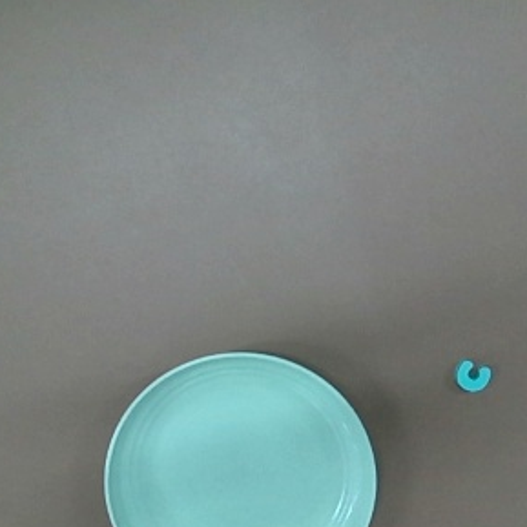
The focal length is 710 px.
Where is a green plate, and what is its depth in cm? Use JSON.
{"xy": [239, 473], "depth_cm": 53.3}
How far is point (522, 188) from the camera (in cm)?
51.0
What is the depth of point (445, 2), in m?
0.493
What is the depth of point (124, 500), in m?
0.520
